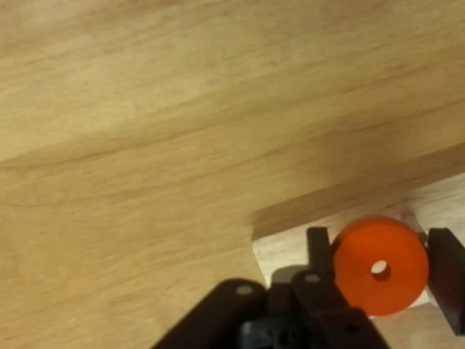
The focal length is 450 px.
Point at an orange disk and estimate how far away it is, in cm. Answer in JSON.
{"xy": [380, 259], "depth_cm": 16.2}
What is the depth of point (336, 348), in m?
0.090
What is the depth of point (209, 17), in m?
0.179
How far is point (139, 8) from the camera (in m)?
0.178
